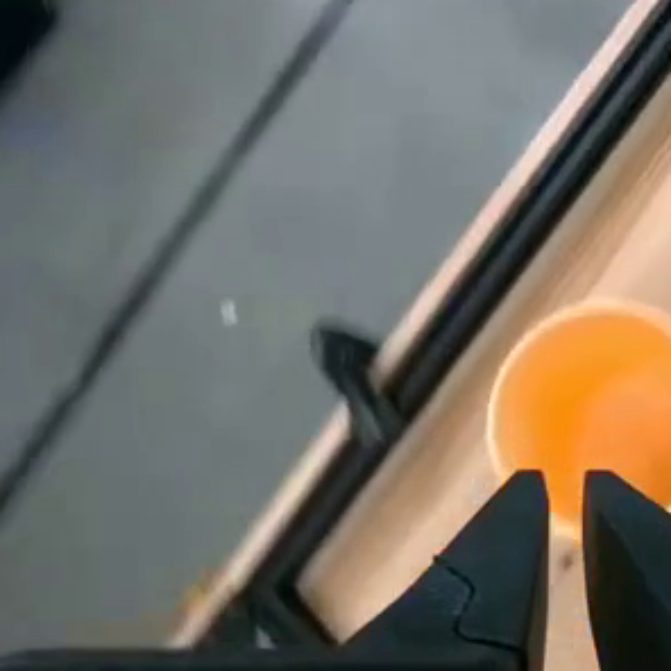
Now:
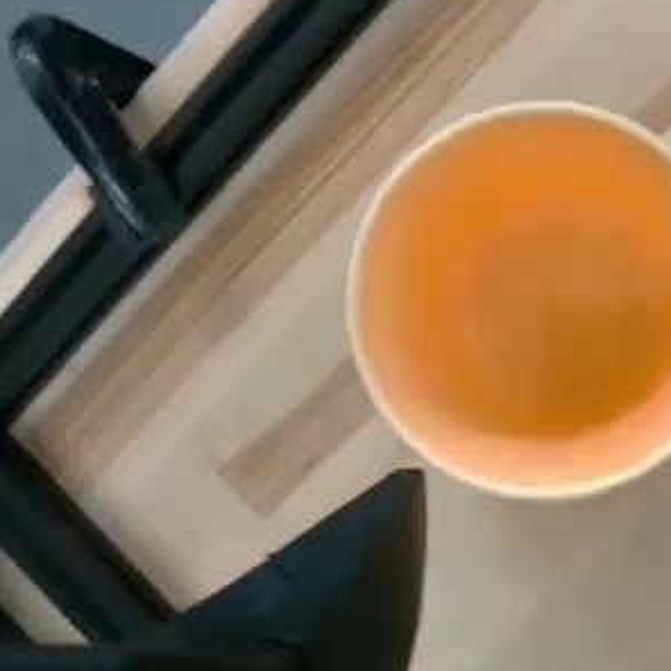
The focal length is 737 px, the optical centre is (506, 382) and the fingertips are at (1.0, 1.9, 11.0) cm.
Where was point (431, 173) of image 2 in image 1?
[536, 357]
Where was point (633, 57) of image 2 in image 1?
out of view
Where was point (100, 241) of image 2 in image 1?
[352, 449]
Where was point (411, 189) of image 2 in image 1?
[519, 369]
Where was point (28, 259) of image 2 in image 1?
[308, 467]
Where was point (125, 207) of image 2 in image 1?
[369, 422]
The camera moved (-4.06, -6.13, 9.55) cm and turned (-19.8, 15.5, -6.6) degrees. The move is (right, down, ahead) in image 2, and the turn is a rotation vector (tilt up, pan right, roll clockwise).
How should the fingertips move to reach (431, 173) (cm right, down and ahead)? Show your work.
Same point in image 1: (536, 357)
Lens distortion: small
With the camera's turn undone = (536, 357) rotated by (19.8, -15.5, 6.6) degrees = (345, 74)
Shift in y = 74 − 173 = -99 px
Pixels from centre = 74 − 382 = -308 px
Depth = (focal length × move down − pixels from centre × move ahead) ÷ shift = (737 × (-6.13) − (-308) × 9.55) ÷ (-99) = (-4517.81 − (-2941.4)) ÷ (-99) = -1576.41 ÷ (-99) = 15.9 cm
Right of the camera = (x − centre x) × depth ÷ focal length = (431 − 506) × 15.9 ÷ 737 = -1.6 cm
Down from the camera = (y − centre y) × depth ÷ focal length = (173 − 382) × 15.9 ÷ 737 = -4.5 cm
Offset = (right, down, depth) − fingertips = (-1.6, -4.5, 15.9) − (1.0, 1.9, 11.0) = (-2.6, -6.4, 4.9) cm
Between the fingers? no
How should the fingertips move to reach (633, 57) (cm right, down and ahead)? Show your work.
Same point in image 1: out of view, so can't triangulate
Depth by eye ≈ 23.8 cm
Right of the camera = (x − centre x) × depth ÷ focal length = (633 − 506) × 23.8 ÷ 737 = 4.1 cm
Down from the camera = (y − centre y) × depth ÷ focal length = (57 − 382) × 23.8 ÷ 737 = -10.5 cm
Offset = (right, down, depth) − fingertips = (4.1, -10.5, 23.8) − (1.0, 1.9, 11.0) = (3.1, -12.4, 12.8) cm
Between the fingers? no
